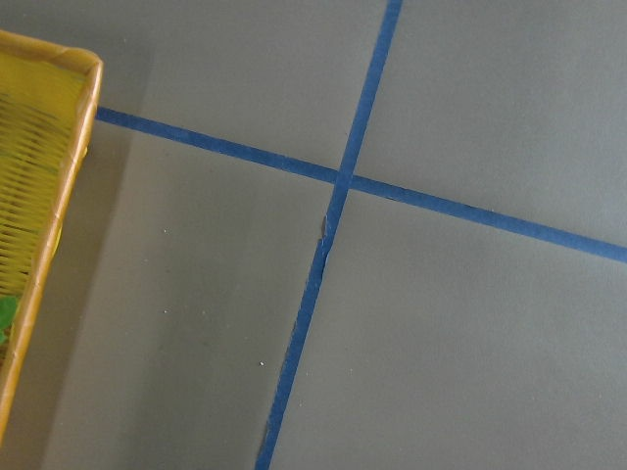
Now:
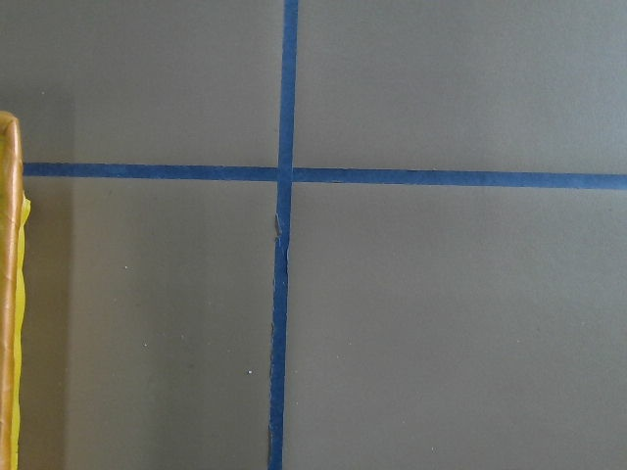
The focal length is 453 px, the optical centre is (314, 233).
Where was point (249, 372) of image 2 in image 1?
[261, 364]
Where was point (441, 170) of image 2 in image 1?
[498, 213]
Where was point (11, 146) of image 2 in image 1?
[90, 87]
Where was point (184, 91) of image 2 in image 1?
[265, 73]
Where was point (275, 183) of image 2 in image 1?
[332, 185]
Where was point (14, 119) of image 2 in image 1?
[99, 62]
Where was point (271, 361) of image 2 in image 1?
[285, 359]
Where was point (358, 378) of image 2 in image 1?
[366, 396]
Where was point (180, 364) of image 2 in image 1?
[195, 340]
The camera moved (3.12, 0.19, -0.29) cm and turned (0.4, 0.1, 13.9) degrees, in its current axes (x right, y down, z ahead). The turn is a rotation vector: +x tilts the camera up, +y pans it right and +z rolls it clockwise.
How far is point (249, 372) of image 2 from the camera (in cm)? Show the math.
In image 1: (261, 364)
Lens distortion: small
Corrected for the turn = (261, 364) rotated by (-0.4, -0.1, -13.9) degrees = (294, 376)
Disparity in x = 294 - 249 = 45 px
Pixels from centre = 294 - 314 = -20 px
Depth = (focal length * move right - pixels from centre * move ahead) / disparity = (453 * 3.12 - (-20) * (-0.29)) / 45 = (1413.36 - 5.8) / 45 = 1407.56 / 45 = 31.3 cm
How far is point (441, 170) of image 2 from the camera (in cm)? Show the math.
In image 1: (498, 213)
Lens distortion: small
Corrected for the turn = (498, 213) rotated by (-0.4, -0.1, -13.9) degrees = (487, 173)
Disparity in x = 487 - 441 = 46 px
Pixels from centre = 487 - 314 = 173 px
Depth = (focal length * move right - pixels from centre * move ahead) / disparity = (453 * 3.12 - 173 * (-0.29)) / 46 = (1413.36 - (-50.17)) / 46 = 1463.53 / 46 = 31.8 cm
